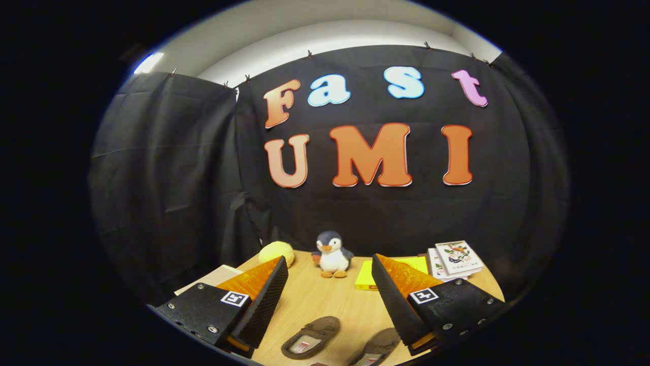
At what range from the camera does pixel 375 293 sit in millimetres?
441

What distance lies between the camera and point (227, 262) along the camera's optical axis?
0.85m

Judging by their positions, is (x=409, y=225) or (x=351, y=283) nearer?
(x=351, y=283)

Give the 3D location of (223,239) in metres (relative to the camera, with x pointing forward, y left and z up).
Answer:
(0.864, 0.678, -0.363)

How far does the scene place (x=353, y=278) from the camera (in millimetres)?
541

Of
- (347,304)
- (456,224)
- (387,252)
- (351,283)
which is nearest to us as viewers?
(347,304)

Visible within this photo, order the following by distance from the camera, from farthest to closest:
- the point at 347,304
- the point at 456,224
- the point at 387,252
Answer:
the point at 387,252
the point at 456,224
the point at 347,304

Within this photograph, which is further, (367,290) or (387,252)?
(387,252)

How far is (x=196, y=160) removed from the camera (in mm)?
729

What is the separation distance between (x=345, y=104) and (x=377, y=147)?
0.28 metres

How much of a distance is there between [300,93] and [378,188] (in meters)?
0.71

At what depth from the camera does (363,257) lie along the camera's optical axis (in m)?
0.68

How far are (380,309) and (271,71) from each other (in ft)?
4.96

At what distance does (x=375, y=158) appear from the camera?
0.70 meters

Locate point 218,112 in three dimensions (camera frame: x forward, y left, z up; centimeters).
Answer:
(82.6, 75.7, 60.3)

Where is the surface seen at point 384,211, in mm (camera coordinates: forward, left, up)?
(740, -251, -113)

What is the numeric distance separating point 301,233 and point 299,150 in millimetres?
541

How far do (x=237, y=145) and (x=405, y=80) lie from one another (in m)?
1.10

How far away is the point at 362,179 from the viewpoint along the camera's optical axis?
0.75m

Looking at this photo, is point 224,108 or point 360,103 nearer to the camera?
point 360,103

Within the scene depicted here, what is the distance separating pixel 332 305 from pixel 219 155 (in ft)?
3.56

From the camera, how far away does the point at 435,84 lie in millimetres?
512

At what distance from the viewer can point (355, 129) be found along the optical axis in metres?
0.70
